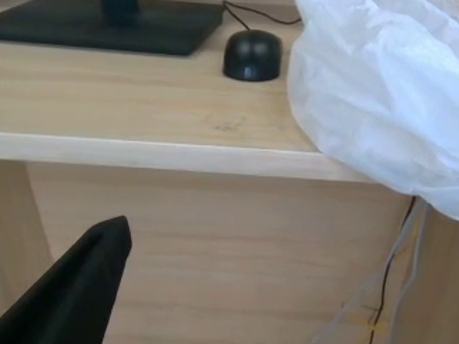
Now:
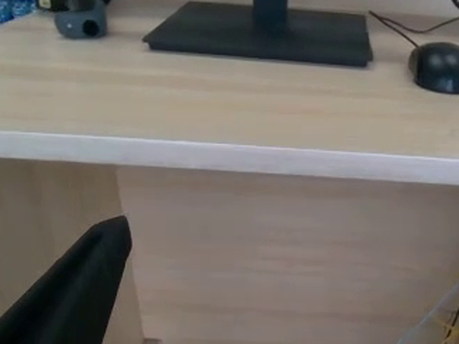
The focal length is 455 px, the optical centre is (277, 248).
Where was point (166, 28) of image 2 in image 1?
[9, 18]
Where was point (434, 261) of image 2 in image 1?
[348, 257]
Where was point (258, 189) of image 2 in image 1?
[161, 182]
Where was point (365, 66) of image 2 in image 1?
[187, 55]
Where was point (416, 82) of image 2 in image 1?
[222, 70]
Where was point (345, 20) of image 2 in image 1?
[207, 10]
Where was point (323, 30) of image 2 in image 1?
[169, 19]
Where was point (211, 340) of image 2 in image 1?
[136, 333]
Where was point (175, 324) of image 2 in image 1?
hidden
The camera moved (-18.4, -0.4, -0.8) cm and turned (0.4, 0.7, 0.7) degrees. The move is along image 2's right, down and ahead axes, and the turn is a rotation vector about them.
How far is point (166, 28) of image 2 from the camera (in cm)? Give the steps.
In image 1: (9, 18)
Lens distortion: too large to triangulate
Depth by eye ≈ 48.3 cm
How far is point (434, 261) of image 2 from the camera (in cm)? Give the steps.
In image 1: (348, 257)
Lens distortion: small
Without the rotation = (348, 257) rotated by (-0.4, -0.7, -0.7) degrees = (342, 259)
Shift in x = 342 − 434 = -92 px
Pixels from centre = 342 − 277 = 65 px
Depth = (focal length × move right − pixels from centre × move ahead) ÷ shift = (455 × (-18.4) − 65 × (-0.8)) ÷ (-92) = (-8372 − (-52)) ÷ (-92) = -8320 ÷ (-92) = 90.4 cm
